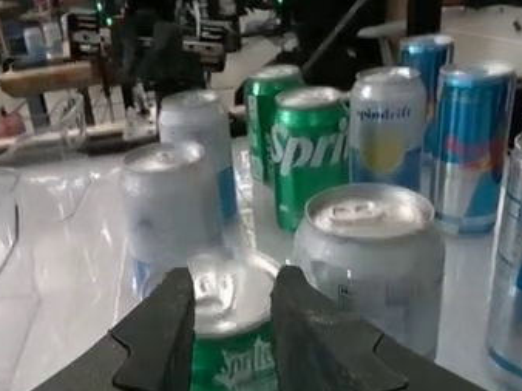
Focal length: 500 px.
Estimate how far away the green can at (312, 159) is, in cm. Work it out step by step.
Real size ~ 6.2 cm
Edge pixels: (272, 159), (348, 159)
Size in the image = 348 - 272 = 76 px
Distance = focal length * real size / size in the image = 500 * 6.2 / 76 = 40.8 cm
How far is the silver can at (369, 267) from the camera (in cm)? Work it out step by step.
Real size ~ 6.0 cm
Edge pixels: (294, 261), (442, 274)
Size in the image = sqrt((442 - 294)**2 + (274 - 261)**2) = 149 px
Distance = focal length * real size / size in the image = 500 * 6.0 / 149 = 20.1 cm
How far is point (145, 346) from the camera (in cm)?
7.0
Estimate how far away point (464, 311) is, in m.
0.33
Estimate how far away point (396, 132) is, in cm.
41.3
